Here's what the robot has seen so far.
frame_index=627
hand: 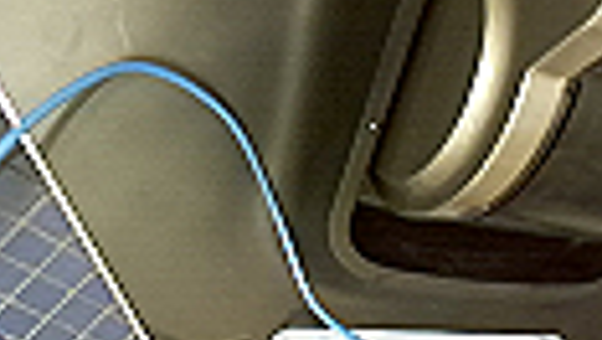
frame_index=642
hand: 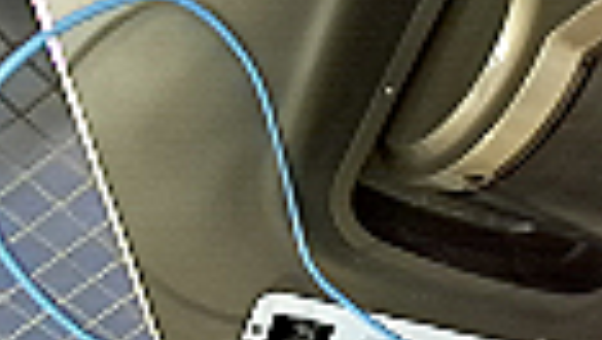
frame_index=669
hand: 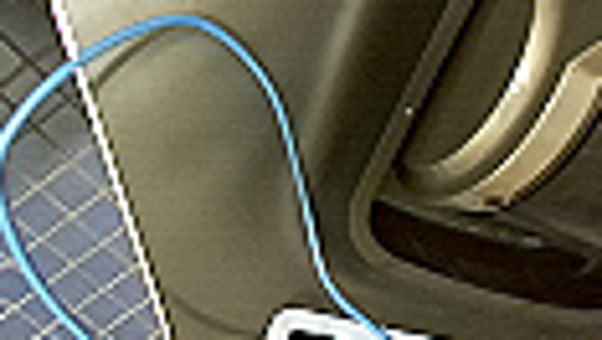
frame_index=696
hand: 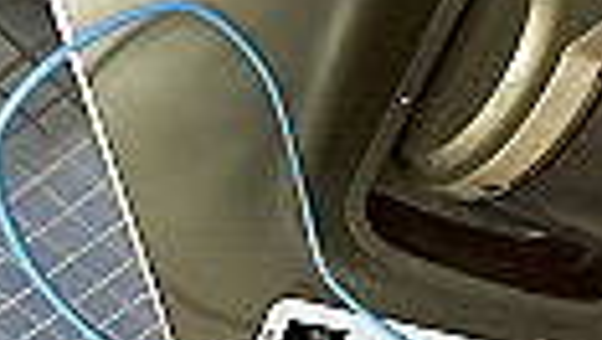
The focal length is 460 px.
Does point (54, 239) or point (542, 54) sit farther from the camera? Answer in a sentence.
Between point (54, 239) and point (542, 54), the more distant from the lens is point (54, 239).
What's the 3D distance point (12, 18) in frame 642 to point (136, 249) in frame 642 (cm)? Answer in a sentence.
Taking depth into account, point (12, 18) in frame 642 and point (136, 249) in frame 642 are 38.8 cm apart.
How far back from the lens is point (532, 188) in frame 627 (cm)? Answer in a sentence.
Along the camera's viewing axis, point (532, 188) in frame 627 is 16.8 cm out.
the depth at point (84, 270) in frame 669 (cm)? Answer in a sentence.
From the look of it, point (84, 270) in frame 669 is 61.5 cm from the camera.
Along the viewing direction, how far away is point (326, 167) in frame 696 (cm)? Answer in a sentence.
From the lens, point (326, 167) in frame 696 is about 24.7 cm away.
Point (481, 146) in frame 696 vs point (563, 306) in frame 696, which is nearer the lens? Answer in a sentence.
When point (481, 146) in frame 696 and point (563, 306) in frame 696 are compared by distance to the camera, the closer is point (481, 146) in frame 696.
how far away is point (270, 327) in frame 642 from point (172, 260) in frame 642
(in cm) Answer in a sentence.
The real-world distance between point (172, 260) in frame 642 and point (270, 327) in frame 642 is approximately 7.1 cm.
